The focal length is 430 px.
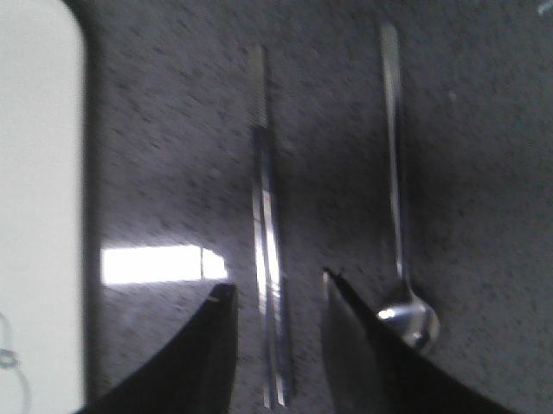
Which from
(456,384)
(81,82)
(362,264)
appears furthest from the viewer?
(362,264)

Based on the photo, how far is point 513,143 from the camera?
21.7 cm

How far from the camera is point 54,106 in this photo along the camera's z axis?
19.5cm

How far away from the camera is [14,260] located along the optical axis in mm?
203

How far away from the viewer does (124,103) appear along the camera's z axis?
0.200 m

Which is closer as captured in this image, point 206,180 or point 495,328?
point 206,180

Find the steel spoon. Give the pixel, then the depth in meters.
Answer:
(399, 199), 0.215 meters

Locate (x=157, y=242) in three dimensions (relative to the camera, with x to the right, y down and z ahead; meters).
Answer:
(-0.058, 0.017, 0.209)

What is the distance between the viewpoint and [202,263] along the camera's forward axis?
211mm

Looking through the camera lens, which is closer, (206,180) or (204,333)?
(204,333)

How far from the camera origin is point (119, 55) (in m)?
0.198

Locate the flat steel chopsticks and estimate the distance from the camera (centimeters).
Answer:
(266, 260), 21.3 centimeters

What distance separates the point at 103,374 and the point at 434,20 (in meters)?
0.238

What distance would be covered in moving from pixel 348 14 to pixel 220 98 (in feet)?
0.242

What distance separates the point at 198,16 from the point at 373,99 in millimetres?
92

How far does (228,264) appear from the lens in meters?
0.213

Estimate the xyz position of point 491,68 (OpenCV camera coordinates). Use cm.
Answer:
(10.6, -6.9, 21.2)

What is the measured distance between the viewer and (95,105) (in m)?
0.199

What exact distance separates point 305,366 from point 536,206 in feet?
0.475
